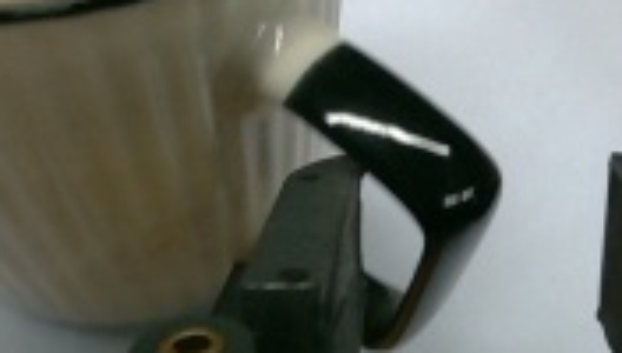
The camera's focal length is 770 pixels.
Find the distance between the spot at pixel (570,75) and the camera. 20.4 centimeters
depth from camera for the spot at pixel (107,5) 8.7 centimeters
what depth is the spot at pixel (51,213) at 11.8 centimeters
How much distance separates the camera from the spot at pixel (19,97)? 9.5 centimeters
